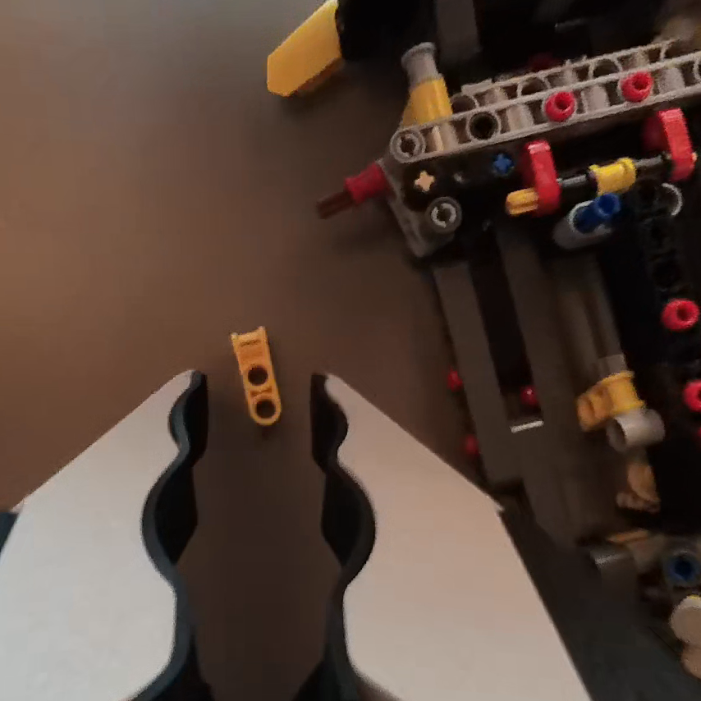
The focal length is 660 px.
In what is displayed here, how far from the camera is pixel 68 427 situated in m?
0.15

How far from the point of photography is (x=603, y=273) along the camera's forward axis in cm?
15.6

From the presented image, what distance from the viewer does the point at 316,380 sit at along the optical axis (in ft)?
0.45

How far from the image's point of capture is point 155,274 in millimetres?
162

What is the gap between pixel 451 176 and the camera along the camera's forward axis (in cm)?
14.7

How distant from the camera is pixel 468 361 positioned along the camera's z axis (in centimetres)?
15.8

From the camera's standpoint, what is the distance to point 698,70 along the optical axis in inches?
6.19

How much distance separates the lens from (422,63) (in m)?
0.15

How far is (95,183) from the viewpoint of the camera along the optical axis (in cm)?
16.4
